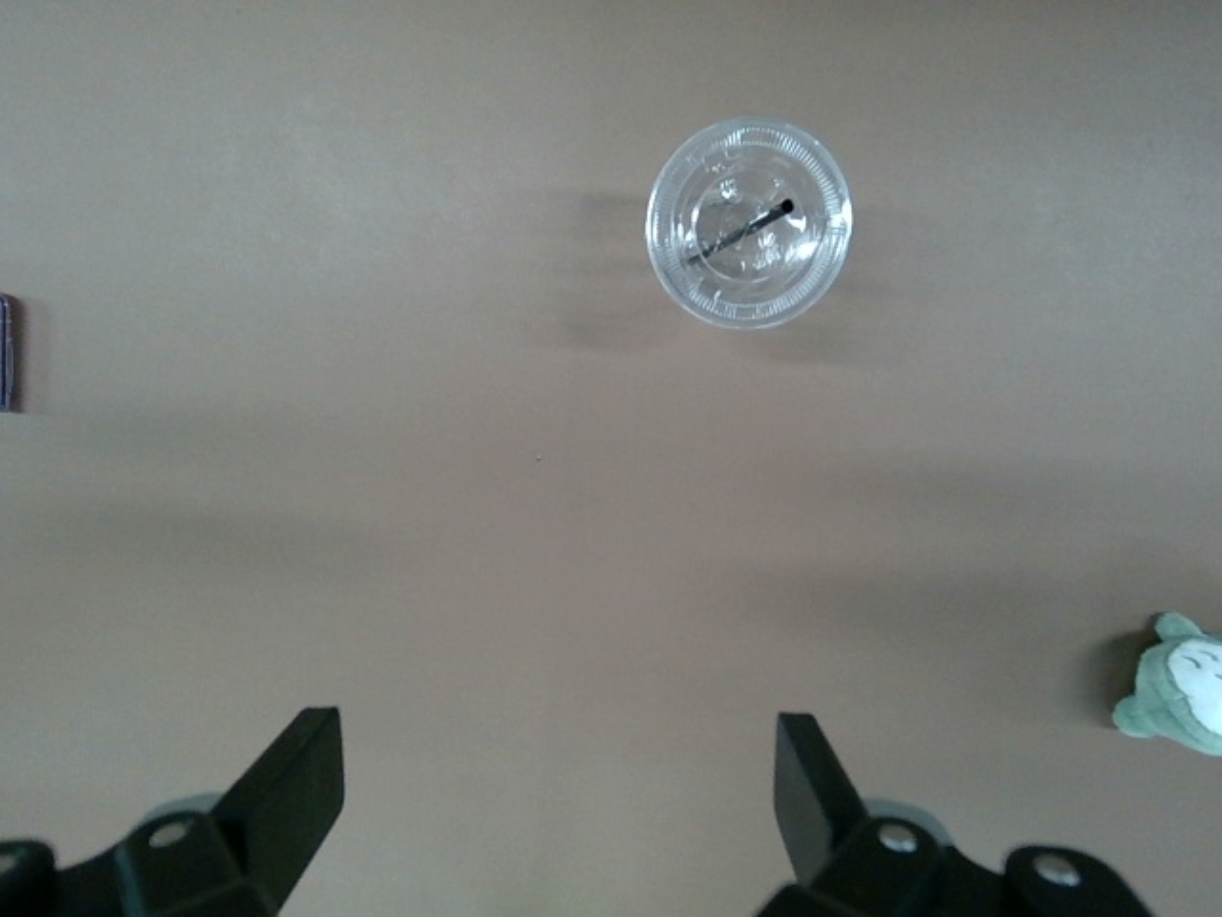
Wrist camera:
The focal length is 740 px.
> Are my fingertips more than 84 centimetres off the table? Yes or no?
no
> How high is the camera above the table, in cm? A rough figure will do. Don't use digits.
fifty-two centimetres
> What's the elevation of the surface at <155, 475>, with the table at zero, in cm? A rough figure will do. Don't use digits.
zero centimetres
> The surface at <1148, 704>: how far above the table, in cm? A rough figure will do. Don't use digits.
three centimetres
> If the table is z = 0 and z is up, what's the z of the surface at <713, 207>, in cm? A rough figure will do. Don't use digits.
fourteen centimetres
